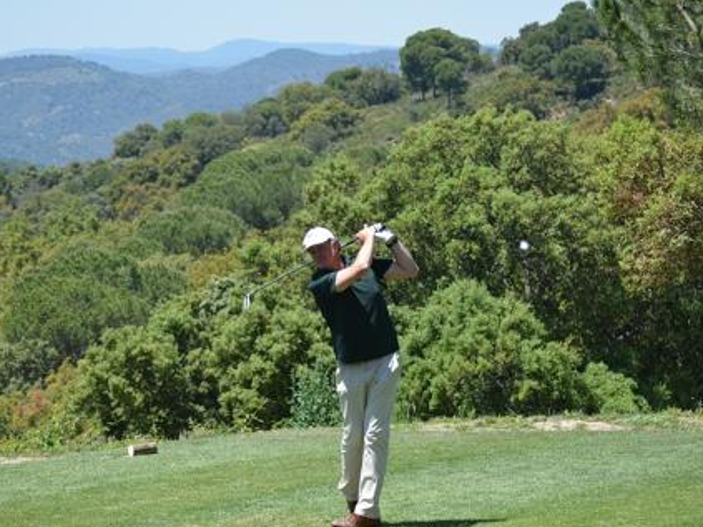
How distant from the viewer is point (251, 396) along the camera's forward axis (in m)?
41.5

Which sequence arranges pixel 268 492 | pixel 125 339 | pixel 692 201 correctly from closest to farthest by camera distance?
1. pixel 268 492
2. pixel 692 201
3. pixel 125 339

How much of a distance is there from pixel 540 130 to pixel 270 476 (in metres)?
30.3

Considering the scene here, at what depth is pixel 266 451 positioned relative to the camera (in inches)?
721

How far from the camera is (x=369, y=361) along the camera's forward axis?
11.1m

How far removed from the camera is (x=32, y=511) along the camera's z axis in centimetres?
1362

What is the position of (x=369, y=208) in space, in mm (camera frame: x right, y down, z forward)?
(627, -1882, 45809)

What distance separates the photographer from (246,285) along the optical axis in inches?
1906

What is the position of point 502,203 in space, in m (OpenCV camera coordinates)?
(4.66, -1.84, 41.15)

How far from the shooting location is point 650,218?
30.5 metres

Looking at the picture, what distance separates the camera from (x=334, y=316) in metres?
11.1

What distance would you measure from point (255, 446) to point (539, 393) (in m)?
18.6

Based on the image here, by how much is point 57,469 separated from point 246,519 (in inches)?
249

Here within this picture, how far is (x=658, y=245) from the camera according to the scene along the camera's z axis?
30672 mm

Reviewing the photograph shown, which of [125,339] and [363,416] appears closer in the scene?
[363,416]

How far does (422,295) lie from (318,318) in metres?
3.59

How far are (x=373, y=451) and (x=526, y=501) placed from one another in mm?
2442

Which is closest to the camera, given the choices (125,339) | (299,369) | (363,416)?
(363,416)

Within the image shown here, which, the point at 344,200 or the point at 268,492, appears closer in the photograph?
the point at 268,492

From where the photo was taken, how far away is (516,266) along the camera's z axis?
43.1 m

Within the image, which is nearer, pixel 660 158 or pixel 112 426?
pixel 660 158

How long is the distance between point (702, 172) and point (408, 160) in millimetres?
17729

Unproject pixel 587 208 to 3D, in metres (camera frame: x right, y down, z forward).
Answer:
(7.24, -1.68, 41.01)
